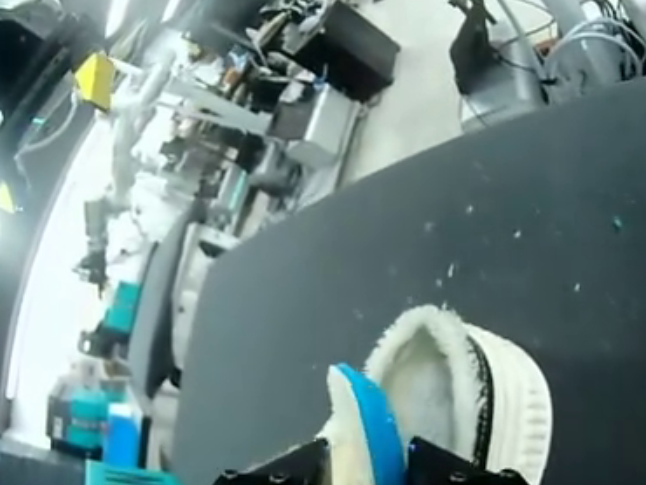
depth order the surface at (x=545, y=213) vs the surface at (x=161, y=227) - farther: the surface at (x=161, y=227)
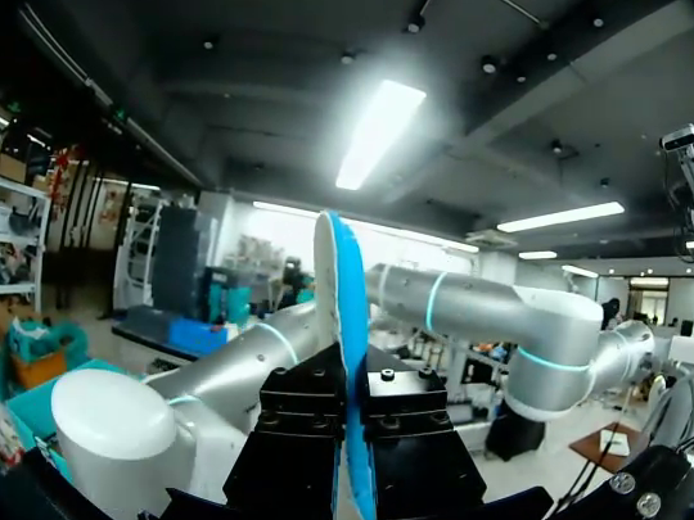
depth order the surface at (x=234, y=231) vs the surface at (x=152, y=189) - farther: the surface at (x=234, y=231)
